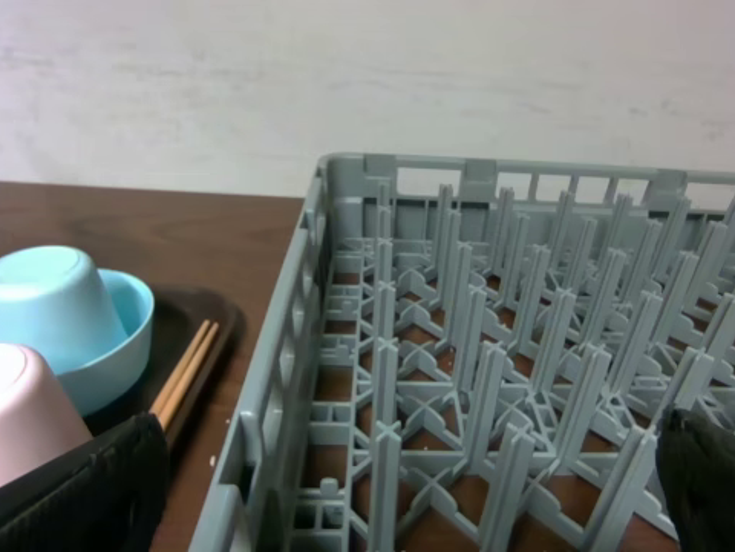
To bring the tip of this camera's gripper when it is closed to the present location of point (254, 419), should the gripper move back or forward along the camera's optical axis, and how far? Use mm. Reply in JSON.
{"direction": "forward", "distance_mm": 94}

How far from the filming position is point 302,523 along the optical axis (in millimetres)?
242

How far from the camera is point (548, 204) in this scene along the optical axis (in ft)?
1.486

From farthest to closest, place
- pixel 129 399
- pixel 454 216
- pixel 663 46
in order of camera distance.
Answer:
pixel 663 46 → pixel 454 216 → pixel 129 399

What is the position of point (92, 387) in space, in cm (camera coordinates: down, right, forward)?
(6.4, -15.7, 29.5)

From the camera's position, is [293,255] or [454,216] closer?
[293,255]

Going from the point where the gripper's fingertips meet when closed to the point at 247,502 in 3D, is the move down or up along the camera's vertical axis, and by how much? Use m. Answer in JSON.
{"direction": "down", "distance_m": 0.047}

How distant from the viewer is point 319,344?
0.347m

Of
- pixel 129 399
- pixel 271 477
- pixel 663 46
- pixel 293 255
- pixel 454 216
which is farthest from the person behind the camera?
pixel 663 46

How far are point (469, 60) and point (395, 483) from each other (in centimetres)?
45.6

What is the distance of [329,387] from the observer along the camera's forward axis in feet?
1.086

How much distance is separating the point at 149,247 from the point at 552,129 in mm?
445

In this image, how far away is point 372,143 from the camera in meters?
0.573

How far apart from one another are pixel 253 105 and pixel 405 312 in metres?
0.326

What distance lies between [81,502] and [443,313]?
34.1 cm

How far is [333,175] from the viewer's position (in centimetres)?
44.6

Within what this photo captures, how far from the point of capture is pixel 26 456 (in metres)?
0.218

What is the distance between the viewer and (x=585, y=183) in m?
0.512

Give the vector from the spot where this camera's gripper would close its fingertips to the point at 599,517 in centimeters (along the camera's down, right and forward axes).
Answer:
(7.5, 9.9, 12.3)

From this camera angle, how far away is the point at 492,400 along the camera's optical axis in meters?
0.257

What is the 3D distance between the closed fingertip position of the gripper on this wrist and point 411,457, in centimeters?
18.2

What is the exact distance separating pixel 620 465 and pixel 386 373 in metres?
0.112

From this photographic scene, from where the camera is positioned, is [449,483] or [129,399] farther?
[129,399]

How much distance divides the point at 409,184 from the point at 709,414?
0.320 metres

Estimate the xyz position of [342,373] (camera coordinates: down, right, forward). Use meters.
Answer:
(0.066, -0.017, 0.342)

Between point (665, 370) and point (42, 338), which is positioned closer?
point (42, 338)

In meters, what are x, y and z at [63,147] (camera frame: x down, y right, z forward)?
(-0.151, -0.358, 0.608)
